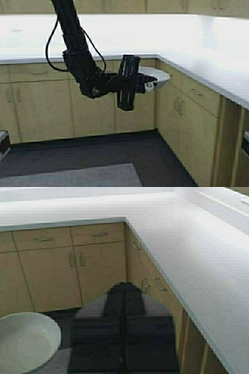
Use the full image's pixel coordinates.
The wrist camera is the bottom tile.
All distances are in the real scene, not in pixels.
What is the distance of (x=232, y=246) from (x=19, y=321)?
0.99 metres

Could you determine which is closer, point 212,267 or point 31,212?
point 212,267

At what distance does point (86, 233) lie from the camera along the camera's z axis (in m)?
1.58

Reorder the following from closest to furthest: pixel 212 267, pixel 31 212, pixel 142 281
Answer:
pixel 212 267, pixel 142 281, pixel 31 212

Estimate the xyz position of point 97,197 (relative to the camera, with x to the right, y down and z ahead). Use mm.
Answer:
(-282, -582, 1906)

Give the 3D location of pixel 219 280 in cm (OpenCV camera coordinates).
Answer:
(31.7, 2.4, 94.1)

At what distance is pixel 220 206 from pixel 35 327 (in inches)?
49.86

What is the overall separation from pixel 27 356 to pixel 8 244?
1.21 metres

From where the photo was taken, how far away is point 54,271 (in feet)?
5.49

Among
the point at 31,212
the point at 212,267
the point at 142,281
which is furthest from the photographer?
the point at 31,212

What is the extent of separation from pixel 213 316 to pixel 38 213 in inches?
51.64

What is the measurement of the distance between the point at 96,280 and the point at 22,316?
48.81 inches

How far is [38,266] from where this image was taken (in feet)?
5.33

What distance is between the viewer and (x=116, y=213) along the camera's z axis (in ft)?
5.21

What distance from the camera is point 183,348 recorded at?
0.96m

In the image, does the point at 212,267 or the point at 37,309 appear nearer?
the point at 212,267

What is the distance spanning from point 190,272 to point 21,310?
1.30 metres

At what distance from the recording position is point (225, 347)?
0.66 m

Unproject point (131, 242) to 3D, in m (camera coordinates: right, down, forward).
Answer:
(-0.023, -0.191, 1.531)

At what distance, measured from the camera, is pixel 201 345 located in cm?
92.7

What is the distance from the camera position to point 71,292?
1.79m

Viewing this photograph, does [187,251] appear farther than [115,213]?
No

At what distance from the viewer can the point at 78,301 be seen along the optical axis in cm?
184.0
